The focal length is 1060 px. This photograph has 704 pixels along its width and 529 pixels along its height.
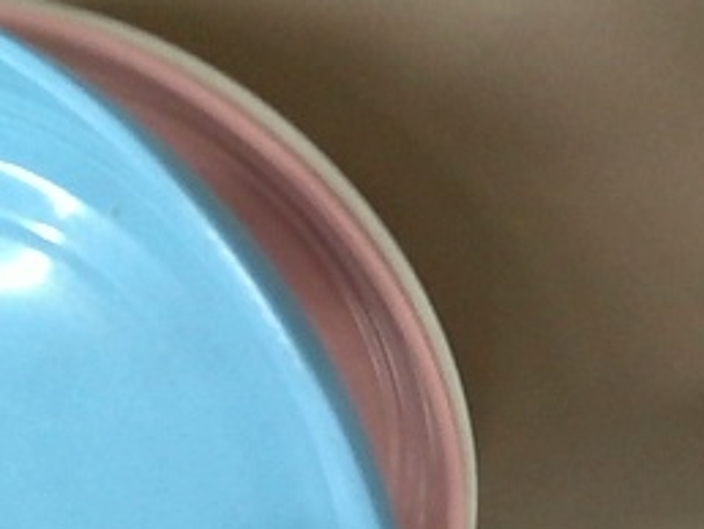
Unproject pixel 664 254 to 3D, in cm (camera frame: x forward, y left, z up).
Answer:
(21.0, -6.4, 0.2)

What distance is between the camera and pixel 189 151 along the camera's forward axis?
198mm

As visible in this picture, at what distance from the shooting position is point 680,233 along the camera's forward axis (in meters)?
0.207

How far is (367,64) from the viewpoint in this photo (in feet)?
0.712

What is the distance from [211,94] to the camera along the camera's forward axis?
0.202 m

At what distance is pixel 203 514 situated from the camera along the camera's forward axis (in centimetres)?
18.0

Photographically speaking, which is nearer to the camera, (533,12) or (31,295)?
(31,295)

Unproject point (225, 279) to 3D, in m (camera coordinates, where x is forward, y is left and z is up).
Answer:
(0.148, 0.017, -0.002)

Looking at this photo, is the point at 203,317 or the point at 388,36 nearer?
the point at 203,317

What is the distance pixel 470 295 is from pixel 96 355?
8.2 cm

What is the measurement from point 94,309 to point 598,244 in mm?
100

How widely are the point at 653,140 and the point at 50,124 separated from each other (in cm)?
11.0

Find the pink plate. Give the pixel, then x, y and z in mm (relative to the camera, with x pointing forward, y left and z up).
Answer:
(342,271), at (204, 1, -1)

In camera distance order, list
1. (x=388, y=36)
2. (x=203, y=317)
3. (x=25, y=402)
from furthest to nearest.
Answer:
(x=388, y=36)
(x=25, y=402)
(x=203, y=317)

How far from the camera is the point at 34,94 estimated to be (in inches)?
6.47

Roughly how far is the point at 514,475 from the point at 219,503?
8.4cm

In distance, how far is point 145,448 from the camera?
181mm

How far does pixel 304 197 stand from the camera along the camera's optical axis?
200 millimetres
